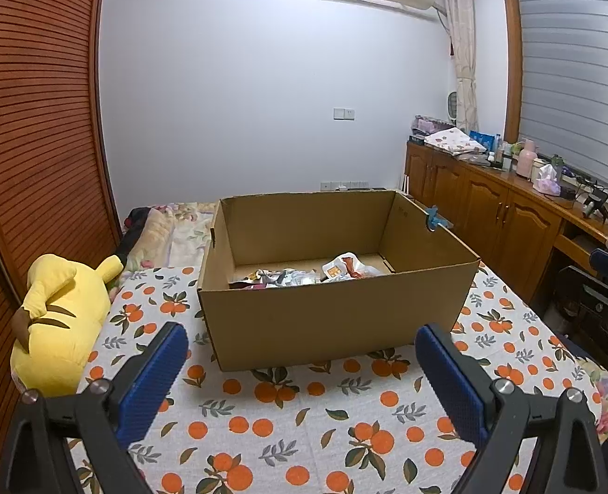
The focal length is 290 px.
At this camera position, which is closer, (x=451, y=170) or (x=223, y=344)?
(x=223, y=344)

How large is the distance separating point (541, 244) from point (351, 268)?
1.25 metres

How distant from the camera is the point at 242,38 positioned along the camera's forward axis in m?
1.59

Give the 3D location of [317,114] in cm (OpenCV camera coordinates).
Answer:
(10.3, -99.3, 200.2)

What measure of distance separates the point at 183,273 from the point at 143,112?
6.111 feet

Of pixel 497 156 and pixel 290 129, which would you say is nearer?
pixel 497 156

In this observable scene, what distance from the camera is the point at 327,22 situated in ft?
5.37

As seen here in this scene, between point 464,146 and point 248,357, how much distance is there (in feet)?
6.42

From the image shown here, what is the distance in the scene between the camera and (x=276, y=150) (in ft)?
6.83

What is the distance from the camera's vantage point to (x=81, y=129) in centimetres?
79.0

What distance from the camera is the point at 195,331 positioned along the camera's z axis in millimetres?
351

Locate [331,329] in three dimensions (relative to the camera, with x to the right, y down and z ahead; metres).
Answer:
(0.028, 0.084, 0.286)

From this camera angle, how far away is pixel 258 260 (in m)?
0.49

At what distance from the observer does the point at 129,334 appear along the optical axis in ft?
1.09

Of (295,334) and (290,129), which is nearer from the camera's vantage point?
(295,334)

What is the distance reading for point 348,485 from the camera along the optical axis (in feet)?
0.61

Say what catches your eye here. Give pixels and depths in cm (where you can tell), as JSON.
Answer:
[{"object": "open cardboard box", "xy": [332, 326], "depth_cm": 28.5}, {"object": "orange-print bedspread", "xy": [304, 456], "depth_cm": 21.4}, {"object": "snack packets", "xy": [304, 275], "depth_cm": 43.0}, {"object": "yellow plush toy", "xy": [57, 321]}]

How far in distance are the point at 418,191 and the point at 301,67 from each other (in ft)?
4.41
